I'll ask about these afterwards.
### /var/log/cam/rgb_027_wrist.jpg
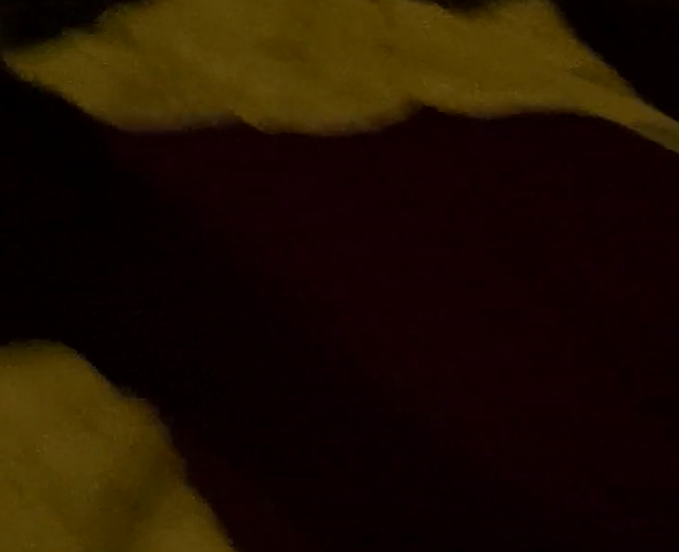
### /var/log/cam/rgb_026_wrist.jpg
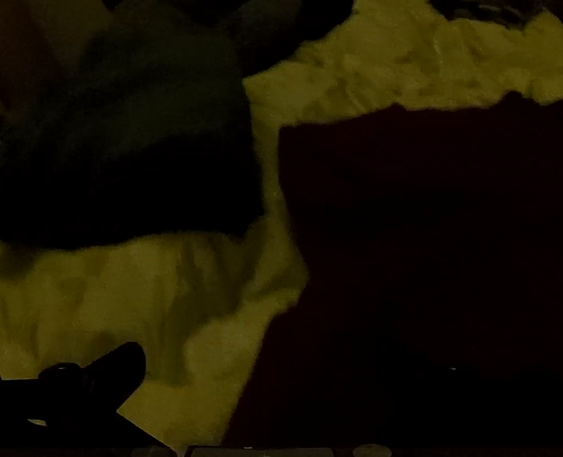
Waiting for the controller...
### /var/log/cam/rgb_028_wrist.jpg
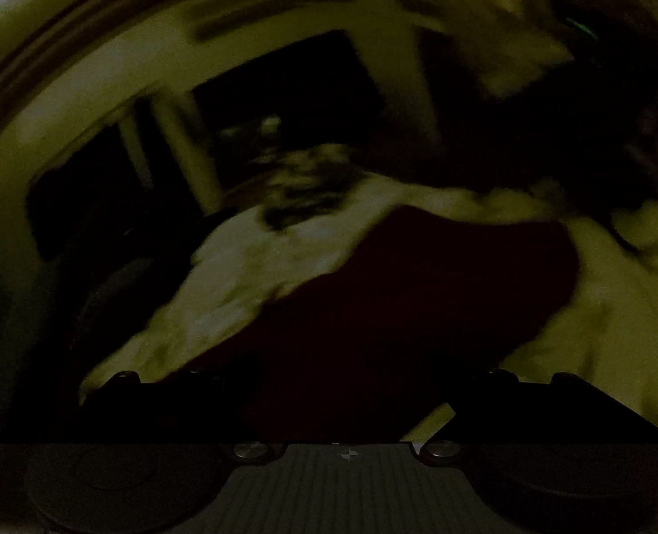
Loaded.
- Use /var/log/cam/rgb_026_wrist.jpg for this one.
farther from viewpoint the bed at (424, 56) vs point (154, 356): bed at (424, 56)
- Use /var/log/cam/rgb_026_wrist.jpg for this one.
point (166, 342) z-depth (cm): 22.1
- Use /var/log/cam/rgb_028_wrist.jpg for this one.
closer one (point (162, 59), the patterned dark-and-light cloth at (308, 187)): patterned dark-and-light cloth at (308, 187)
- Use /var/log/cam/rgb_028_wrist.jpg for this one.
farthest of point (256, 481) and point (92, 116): point (92, 116)
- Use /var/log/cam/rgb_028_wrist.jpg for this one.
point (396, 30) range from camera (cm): 210.0
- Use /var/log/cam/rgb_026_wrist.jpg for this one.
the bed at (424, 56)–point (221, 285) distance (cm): 57.8
